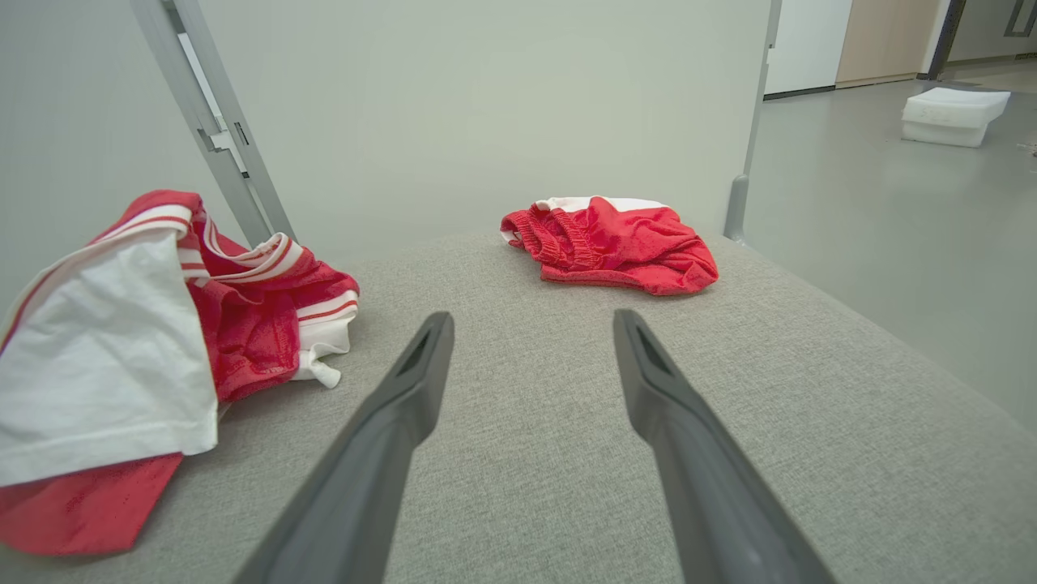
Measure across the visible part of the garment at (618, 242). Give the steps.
Real span ~ 20.1 cm
Endpoints: (500, 227), (712, 255)
Span in the image = sqrt((712 - 500)**2 + (255 - 227)**2) = 214 px
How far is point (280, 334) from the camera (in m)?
0.27
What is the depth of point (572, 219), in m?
0.36
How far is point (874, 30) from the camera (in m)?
2.89
